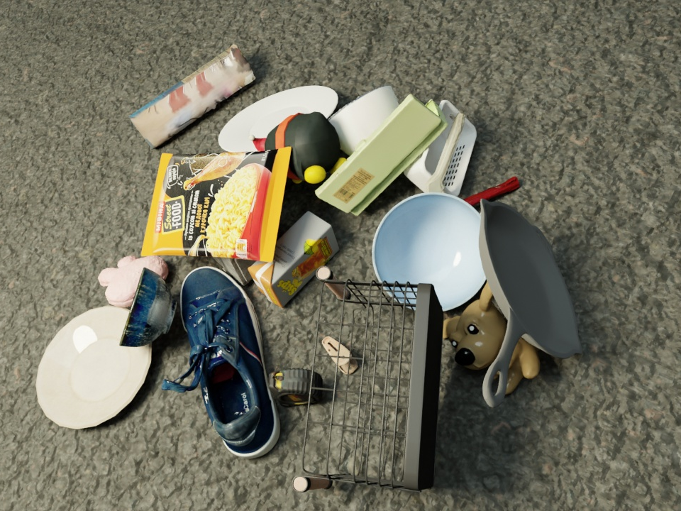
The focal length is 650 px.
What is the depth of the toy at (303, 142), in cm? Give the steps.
Edge pixels: (261, 151), (320, 112)
Real span ≈ 10.1 cm
Span in pixels = √((320 - 261)² + (151 - 112)²) = 71 px
Distance = focal length × real span / span in pixels = 650 × 10.1 / 71 = 92.5 cm
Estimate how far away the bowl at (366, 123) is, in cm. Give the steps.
Edge pixels: (338, 136), (392, 89)
Real span ≈ 10.6 cm
Span in pixels = √((392 - 338)² + (136 - 89)²) = 72 px
Distance = focal length × real span / span in pixels = 650 × 10.6 / 72 = 95.7 cm
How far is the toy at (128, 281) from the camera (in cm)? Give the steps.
Edge pixels: (105, 295), (164, 259)
Real span ≈ 10.6 cm
Span in pixels = √((164 - 105)² + (295 - 259)²) = 69 px
Distance = focal length × real span / span in pixels = 650 × 10.6 / 69 = 99.9 cm
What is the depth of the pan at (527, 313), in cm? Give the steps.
Edge pixels: (494, 201), (498, 405)
Real span ≈ 22.0 cm
Span in pixels = √((498 - 494)² + (405 - 201)²) = 204 px
Distance = focal length × real span / span in pixels = 650 × 22.0 / 204 = 70.1 cm
